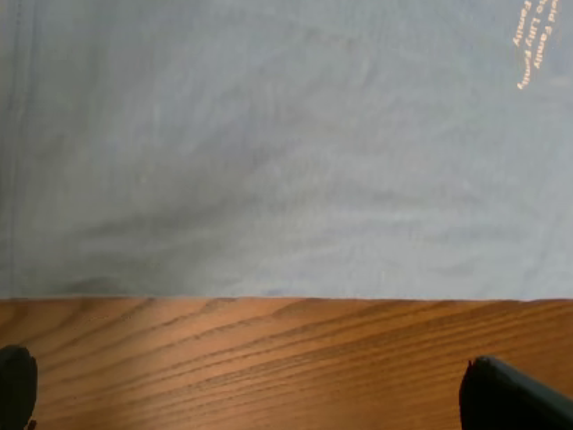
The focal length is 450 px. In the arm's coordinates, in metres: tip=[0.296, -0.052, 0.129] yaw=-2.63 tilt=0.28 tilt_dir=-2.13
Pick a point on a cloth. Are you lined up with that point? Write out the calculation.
Cloth: at (376, 128)
Where the gripper would land: (182, 191)
Error right in the image ≈ 0.102 m
Error up in the image ≈ 0.028 m
Image right, in the arm's axes = (cos(yaw), sin(yaw)) = (cos(-2.63), sin(-2.63)) = (-0.872, -0.490)
Image up, in the arm's axes = (-sin(yaw), cos(yaw)) = (0.490, -0.872)
Move = error right · image right + error up · image up = 0.102 · (-0.872, -0.490) + 0.028 · (0.490, -0.872) = (-0.075, -0.074) m
New position = tip + move = (0.296, -0.052) + (-0.075, -0.074) = (0.221, -0.126) m
Length of the move = √((-0.075)² + (-0.074)²) = 0.105 m
Lined up (within 0.02 m)? 0.105 ≥ 0.02, so no
